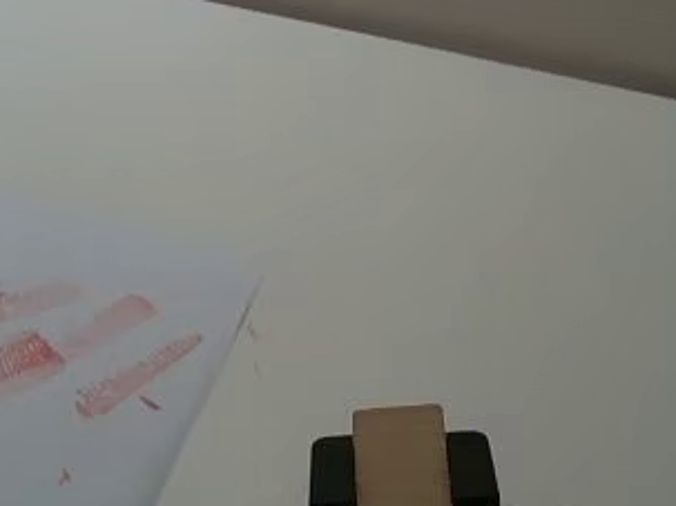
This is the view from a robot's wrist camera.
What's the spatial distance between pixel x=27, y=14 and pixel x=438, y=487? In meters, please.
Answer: Approximately 0.308 meters.
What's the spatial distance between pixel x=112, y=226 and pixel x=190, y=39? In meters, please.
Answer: Approximately 0.105 meters.
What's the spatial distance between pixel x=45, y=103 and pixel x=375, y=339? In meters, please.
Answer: Approximately 0.166 meters.
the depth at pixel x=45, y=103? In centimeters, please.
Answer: Estimated at 34.4 centimeters.
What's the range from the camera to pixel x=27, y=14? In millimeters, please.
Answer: Approximately 381 millimeters.
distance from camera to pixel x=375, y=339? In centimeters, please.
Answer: It's about 27.5 centimeters away.
